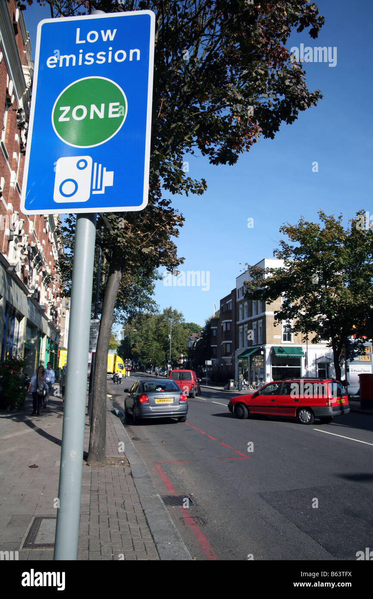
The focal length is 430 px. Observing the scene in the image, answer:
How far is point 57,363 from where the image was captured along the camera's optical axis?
159ft

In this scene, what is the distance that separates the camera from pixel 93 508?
17.4 ft

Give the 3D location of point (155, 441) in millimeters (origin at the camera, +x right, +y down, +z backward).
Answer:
(-828, 3764, -11477)

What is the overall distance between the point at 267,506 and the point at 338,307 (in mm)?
20059

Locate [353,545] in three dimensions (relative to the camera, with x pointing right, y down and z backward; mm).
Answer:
(1748, 2578, -4531)

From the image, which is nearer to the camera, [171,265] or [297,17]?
[297,17]

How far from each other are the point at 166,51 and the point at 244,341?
145 ft

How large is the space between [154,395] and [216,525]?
9.62m

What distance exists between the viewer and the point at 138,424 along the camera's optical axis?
15.1 meters

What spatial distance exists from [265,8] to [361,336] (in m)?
21.3

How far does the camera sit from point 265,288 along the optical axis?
28.8 m

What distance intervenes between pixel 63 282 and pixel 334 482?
24.2m

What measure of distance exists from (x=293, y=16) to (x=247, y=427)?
1115 cm

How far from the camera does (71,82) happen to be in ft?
8.02

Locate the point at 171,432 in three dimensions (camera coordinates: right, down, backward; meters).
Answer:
(-0.45, 4.03, -13.12)

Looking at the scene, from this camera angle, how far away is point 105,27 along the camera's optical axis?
8.16 feet

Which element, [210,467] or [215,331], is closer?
[210,467]

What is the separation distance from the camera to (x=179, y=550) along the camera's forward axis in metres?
4.10

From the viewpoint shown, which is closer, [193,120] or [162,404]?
[193,120]

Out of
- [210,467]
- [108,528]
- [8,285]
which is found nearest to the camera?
[108,528]

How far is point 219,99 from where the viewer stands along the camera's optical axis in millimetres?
8719

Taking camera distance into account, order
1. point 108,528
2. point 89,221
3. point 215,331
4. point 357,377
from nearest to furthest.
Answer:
point 89,221 < point 108,528 < point 357,377 < point 215,331

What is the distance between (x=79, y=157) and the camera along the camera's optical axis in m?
2.32
